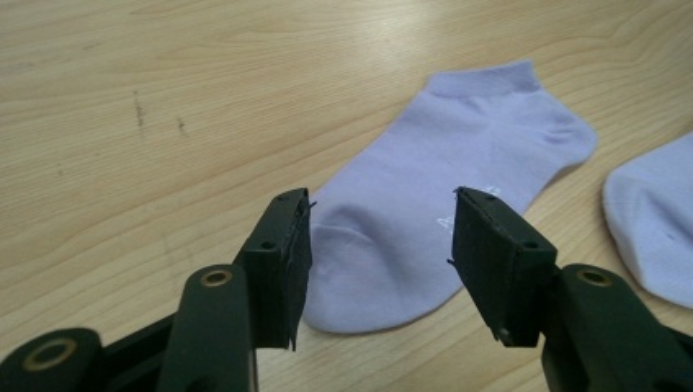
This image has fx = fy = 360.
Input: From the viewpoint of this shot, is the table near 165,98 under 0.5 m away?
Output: yes
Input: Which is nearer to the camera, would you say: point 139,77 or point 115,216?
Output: point 115,216
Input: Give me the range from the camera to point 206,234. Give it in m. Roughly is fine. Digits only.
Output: 0.17
